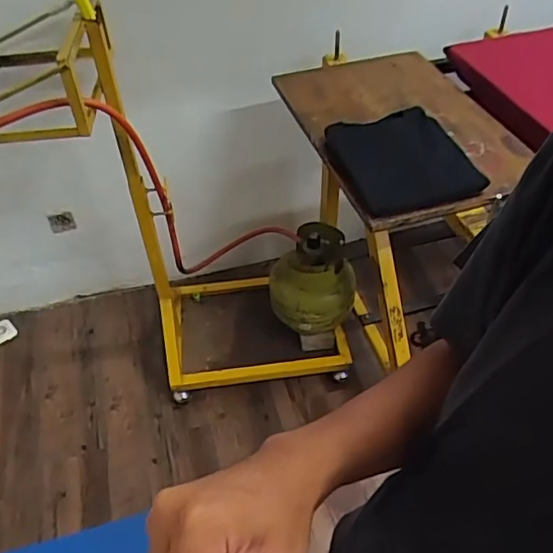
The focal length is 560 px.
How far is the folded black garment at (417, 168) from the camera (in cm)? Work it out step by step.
Edge pixels: (325, 130), (489, 183)
Actual span: about 34.7 cm
Apparent span = sqrt((489 - 325)^2 + (183 - 130)^2) = 172 px
Depth = focal length * actual span / apparent span = 560 * 34.7 / 172 = 113.0 cm
